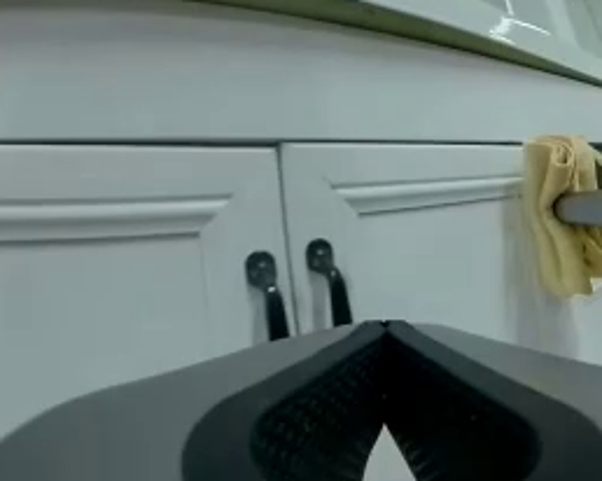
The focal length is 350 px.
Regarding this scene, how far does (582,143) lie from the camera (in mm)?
243

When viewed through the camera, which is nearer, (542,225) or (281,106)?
(281,106)

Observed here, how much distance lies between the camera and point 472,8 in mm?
248

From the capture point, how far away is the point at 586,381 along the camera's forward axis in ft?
0.215

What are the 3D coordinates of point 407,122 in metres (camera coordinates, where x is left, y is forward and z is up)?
(-0.080, 0.249, 0.088)

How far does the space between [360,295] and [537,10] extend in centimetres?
180.6

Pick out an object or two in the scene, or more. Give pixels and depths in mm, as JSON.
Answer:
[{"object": "cloth", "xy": [549, 246], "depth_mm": 277}]

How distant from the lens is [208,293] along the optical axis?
207mm

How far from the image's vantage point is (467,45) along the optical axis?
26.4 centimetres

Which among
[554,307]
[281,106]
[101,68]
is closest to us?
[101,68]

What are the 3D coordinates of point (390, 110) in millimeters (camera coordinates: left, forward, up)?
(-66, 244, 95)

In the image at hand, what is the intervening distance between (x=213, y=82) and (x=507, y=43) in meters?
0.283

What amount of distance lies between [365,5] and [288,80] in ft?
0.266

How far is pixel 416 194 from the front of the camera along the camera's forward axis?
0.253 meters

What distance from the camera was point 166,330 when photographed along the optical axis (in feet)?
0.658

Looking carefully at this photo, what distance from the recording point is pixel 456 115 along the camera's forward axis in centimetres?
26.7

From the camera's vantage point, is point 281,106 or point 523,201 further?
point 523,201

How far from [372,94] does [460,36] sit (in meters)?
0.114
